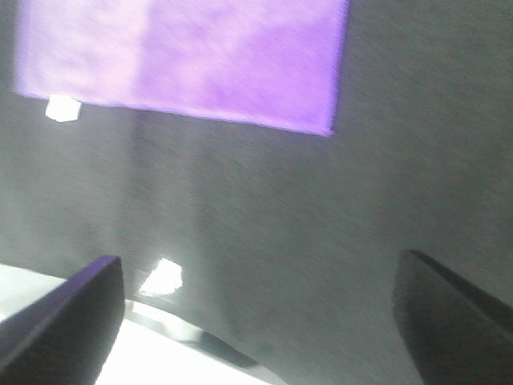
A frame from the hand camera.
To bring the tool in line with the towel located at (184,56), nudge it left.
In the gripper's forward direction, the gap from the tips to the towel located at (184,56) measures 26.2cm.
